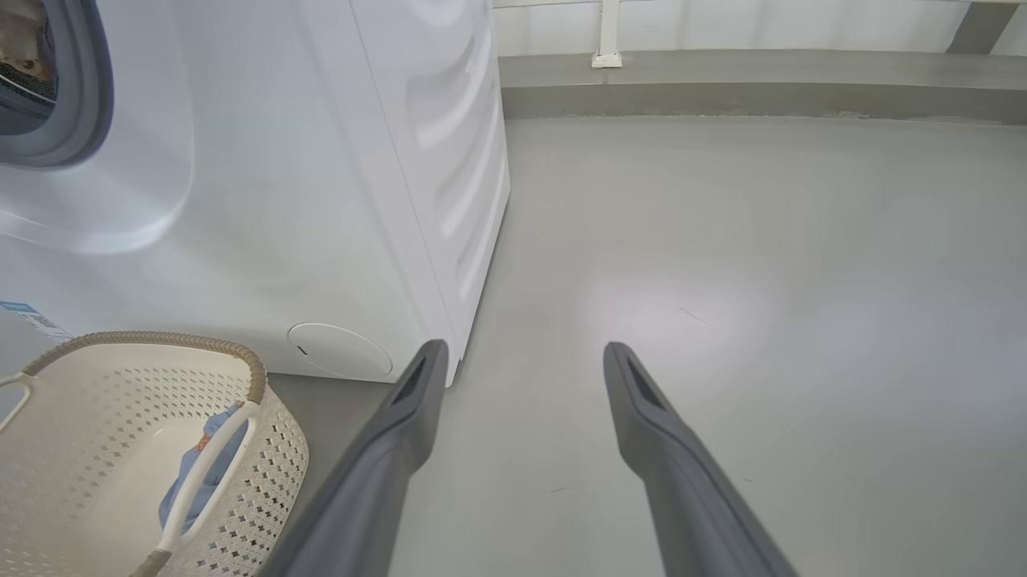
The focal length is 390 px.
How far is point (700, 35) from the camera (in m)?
0.93
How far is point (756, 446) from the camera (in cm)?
37.1
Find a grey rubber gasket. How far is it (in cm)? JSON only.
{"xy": [83, 120], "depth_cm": 24.8}
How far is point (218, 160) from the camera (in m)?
0.24
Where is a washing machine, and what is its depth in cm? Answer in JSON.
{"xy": [305, 199], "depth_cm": 25.2}
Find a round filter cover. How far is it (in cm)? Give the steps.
Location: (341, 351)
Opposite edges: (287, 336), (393, 368)
Apparent size = sqrt((393 - 287)**2 + (368 - 336)**2) = 111 px
Actual size ~ 10.8 cm
Depth = focal length * actual size / apparent size = 390 * 10.8 / 111 = 37.9 cm
